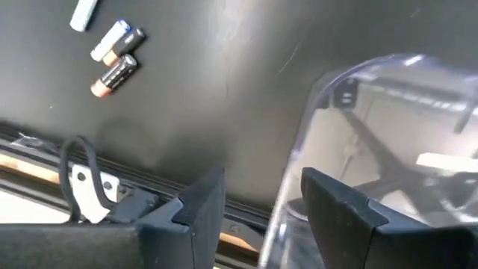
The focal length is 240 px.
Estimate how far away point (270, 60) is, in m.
0.197
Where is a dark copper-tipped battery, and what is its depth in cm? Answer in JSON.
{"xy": [125, 66], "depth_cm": 21.9}
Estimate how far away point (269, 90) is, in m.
0.206
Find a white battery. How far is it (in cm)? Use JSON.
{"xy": [122, 27], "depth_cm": 20.6}
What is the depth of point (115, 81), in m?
0.229
